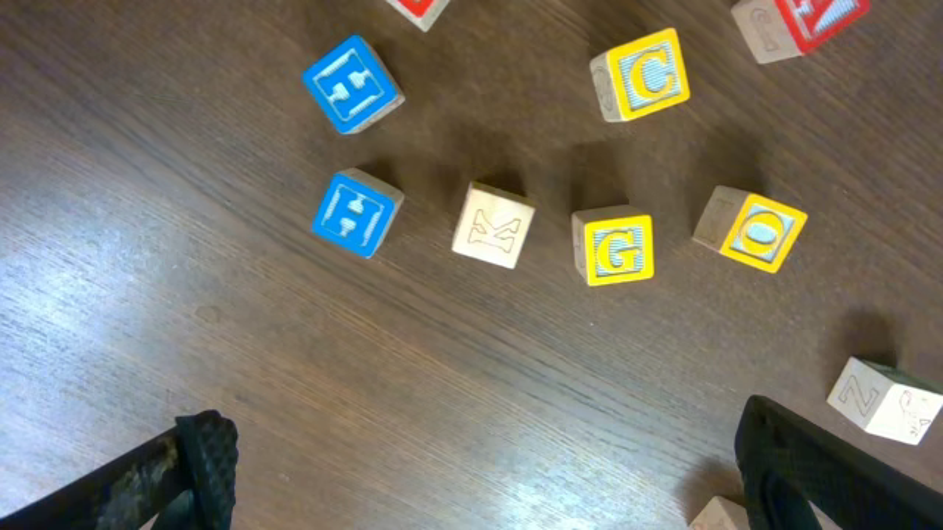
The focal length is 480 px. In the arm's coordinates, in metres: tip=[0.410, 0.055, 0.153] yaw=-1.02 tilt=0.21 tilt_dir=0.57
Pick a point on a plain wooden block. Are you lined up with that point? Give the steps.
Plain wooden block: pixel (495, 218)
Where the gripper would land: (471, 254)
Offset right in the image ≈ 0.011 m
Offset up in the image ≈ 0.024 m
Image right, in the arm's axes = (cos(yaw), sin(yaw)) = (cos(-1.02), sin(-1.02)) = (0.523, -0.852)
Image up, in the arm's axes = (-sin(yaw), cos(yaw)) = (0.852, 0.523)
Move = offset right × image right + offset up × image up = 0.011 × (0.523, -0.852) + 0.024 × (0.852, 0.523) = (0.026, 0.003) m
Target = tip + move = (0.410, 0.055) + (0.026, 0.003) = (0.436, 0.058) m
Length of the move = √(0.026² + 0.003²) = 0.026 m
Lined up (within 0.02 m)? 0.026 ≥ 0.02, so no
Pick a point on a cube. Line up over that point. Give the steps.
Cube: pixel (747, 225)
Where the gripper would land: (471, 254)
Offset right in the image ≈ 0.126 m
Offset up in the image ≈ 0.021 m
Image right, in the arm's axes = (cos(yaw), sin(yaw)) = (cos(-1.02), sin(-1.02)) = (0.523, -0.852)
Image up, in the arm's axes = (-sin(yaw), cos(yaw)) = (0.852, 0.523)
Move = offset right × image right + offset up × image up = 0.126 × (0.523, -0.852) + 0.021 × (0.852, 0.523) = (0.084, -0.096) m
Target = tip + move = (0.410, 0.055) + (0.084, -0.096) = (0.494, -0.041) m
Length of the move = √(0.084² + (-0.096)²) = 0.128 m
Lined up to begin with (within 0.02 m)? 0.128 ≥ 0.02, so no
